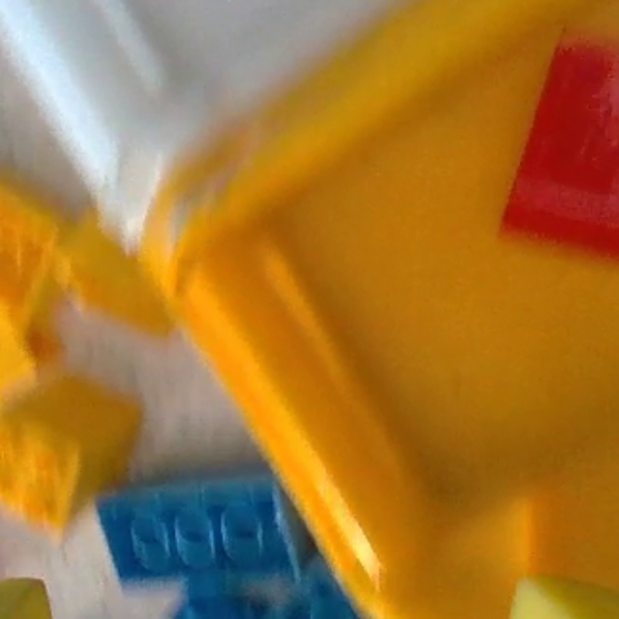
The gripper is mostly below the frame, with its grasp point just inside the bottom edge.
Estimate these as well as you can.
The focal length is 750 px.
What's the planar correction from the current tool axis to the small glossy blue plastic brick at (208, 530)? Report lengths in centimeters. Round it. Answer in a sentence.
The in-plane displacement from the gripper axis to the small glossy blue plastic brick at (208, 530) amounts to 2 centimeters to the left and 8 centimeters down.
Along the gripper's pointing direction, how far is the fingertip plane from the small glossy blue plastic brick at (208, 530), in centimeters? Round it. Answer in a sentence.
For the fingertips to be even with the small glossy blue plastic brick at (208, 530), the arm must advance 11 centimeters.
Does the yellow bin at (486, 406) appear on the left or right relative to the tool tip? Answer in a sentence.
Aligning the TCP with the yellow bin at (486, 406) requires a shift to the right.
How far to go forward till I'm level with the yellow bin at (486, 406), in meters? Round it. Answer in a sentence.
Looking down the gripper's axis, the fingertips are behind the yellow bin at (486, 406) by 0.11 meters.
